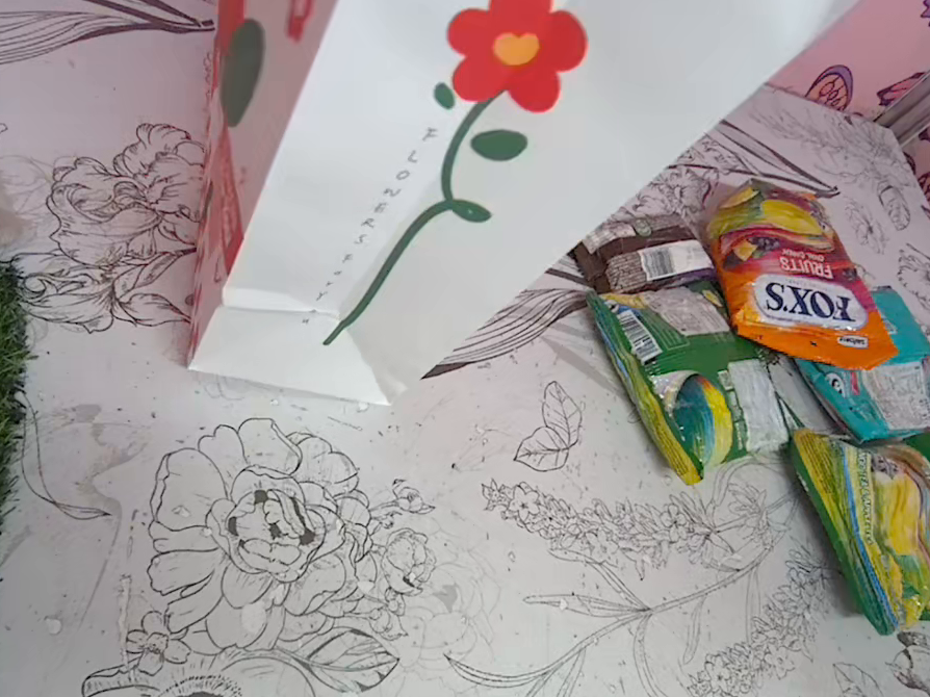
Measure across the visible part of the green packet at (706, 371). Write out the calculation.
Real span ~ 12.0 cm
Edges: (662, 289), (750, 453)
Span in the image = sqrt((750 - 662)**2 + (453 - 289)**2) = 186 px
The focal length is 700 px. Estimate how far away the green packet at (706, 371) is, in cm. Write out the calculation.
Depth = focal length * real span / span in the image = 700 * 12.0 / 186 = 45.2 cm
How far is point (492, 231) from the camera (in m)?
0.257
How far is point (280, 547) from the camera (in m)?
0.332
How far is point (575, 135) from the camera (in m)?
0.215
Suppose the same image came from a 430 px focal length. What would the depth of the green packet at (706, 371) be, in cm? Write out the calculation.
Depth = focal length * real span / span in the image = 430 * 12.0 / 186 = 27.7 cm
